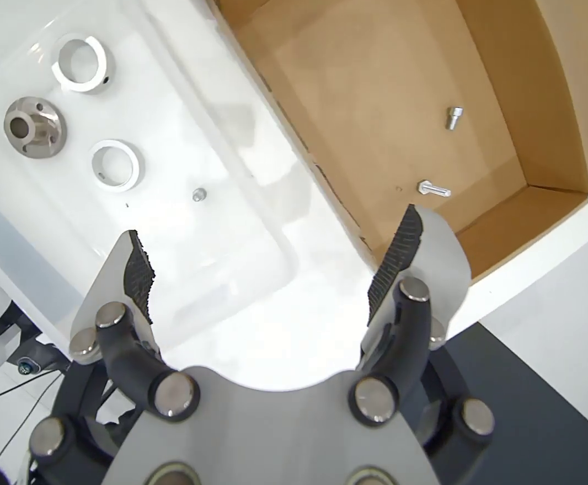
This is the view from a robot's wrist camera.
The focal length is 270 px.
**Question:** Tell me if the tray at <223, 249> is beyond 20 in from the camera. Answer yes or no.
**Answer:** No.

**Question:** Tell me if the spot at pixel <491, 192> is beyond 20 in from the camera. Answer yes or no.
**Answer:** No.

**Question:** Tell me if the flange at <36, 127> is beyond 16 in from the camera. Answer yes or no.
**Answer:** No.

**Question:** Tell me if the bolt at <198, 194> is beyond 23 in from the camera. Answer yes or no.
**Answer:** No.

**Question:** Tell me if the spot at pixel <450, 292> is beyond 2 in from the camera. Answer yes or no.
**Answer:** Yes.

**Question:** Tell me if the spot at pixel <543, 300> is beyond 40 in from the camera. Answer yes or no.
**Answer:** Yes.

